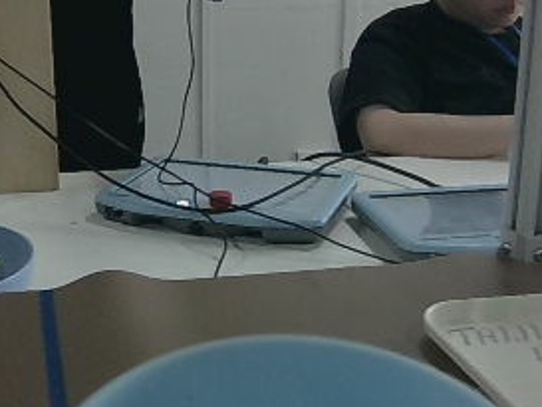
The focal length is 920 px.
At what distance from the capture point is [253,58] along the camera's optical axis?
263.1 centimetres

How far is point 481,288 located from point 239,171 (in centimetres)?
59.3

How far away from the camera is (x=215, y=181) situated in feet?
3.937

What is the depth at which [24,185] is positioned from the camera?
48.55 inches

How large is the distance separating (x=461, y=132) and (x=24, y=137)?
662mm

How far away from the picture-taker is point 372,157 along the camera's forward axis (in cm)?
142.1

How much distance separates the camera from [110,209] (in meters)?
1.126

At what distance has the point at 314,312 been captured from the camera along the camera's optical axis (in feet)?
2.121

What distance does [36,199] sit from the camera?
1.198 metres

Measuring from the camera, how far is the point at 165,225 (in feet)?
3.609

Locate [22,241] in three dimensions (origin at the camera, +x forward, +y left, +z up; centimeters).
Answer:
(78.6, 21.4, -3.3)

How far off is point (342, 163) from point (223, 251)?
0.409m

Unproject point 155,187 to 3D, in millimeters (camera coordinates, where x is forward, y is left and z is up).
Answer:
(1165, 146, 20)

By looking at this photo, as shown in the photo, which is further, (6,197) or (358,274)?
(6,197)

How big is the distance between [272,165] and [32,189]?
0.331 m

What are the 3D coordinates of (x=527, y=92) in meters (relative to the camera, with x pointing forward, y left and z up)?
(0.710, -0.193, 0.084)

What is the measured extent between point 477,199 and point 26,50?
607mm

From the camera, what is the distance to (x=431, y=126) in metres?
1.461

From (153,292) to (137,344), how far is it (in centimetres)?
8.0
